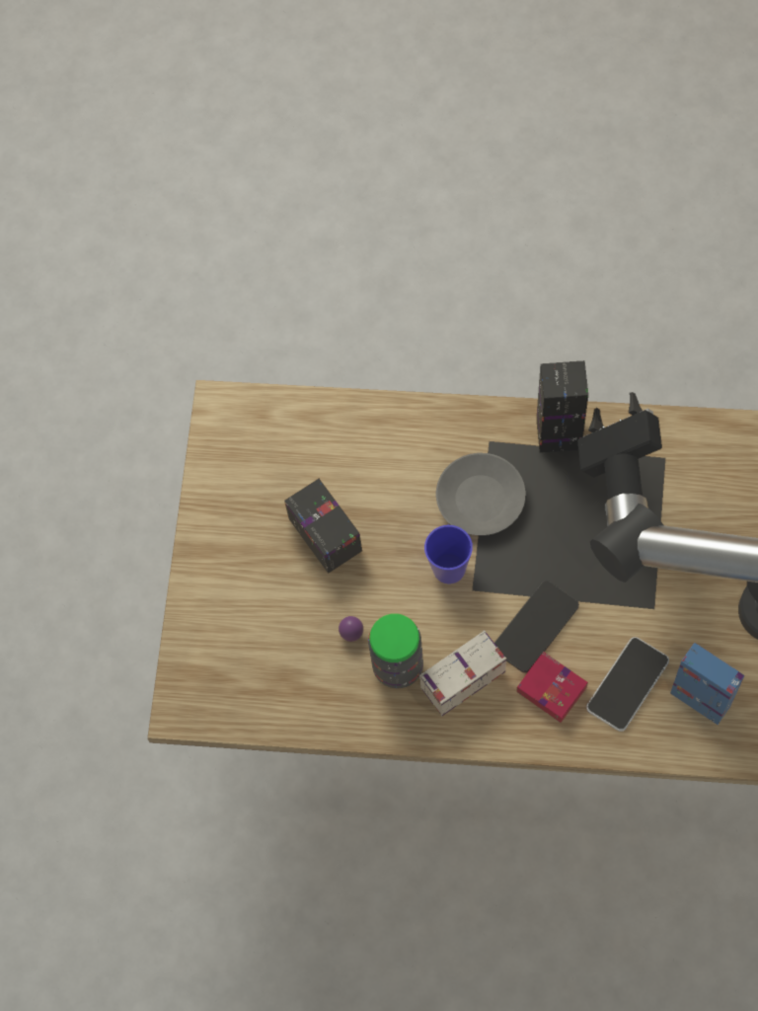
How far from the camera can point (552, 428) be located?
3098mm

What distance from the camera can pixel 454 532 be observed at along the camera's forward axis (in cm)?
304.8

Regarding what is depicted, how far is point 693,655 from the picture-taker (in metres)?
2.850

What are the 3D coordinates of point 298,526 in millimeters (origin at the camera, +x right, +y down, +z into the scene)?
(-138, 36, 3110)

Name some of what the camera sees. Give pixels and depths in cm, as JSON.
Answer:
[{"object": "cup", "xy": [448, 553], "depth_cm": 311.6}, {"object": "phone", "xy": [628, 684], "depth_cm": 301.0}]

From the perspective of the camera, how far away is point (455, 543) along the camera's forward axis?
3080 mm

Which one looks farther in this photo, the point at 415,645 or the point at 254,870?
the point at 254,870

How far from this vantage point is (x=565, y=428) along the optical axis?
10.175 feet

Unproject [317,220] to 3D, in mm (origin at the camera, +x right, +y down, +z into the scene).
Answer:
(-149, -686, 4370)

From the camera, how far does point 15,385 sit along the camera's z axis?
166.82 inches

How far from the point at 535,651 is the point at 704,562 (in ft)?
1.252

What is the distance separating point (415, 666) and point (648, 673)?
39.4cm

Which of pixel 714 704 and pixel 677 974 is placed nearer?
pixel 714 704

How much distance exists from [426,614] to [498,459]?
305 mm

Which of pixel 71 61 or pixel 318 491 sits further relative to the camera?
pixel 71 61

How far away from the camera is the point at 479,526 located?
123.13 inches

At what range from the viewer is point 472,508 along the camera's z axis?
3148 millimetres

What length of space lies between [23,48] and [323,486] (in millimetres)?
2056
